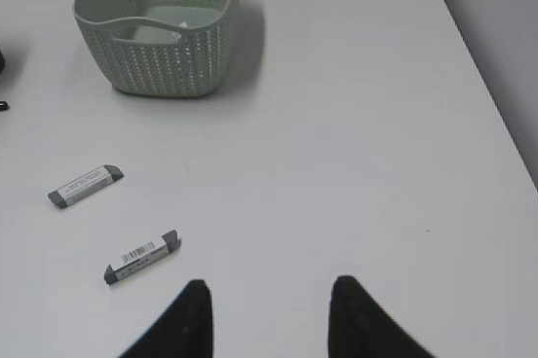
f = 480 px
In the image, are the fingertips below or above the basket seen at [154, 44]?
Below
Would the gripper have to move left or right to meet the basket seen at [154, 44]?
Left
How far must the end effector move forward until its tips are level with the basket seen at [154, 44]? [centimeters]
About 37.0 centimeters
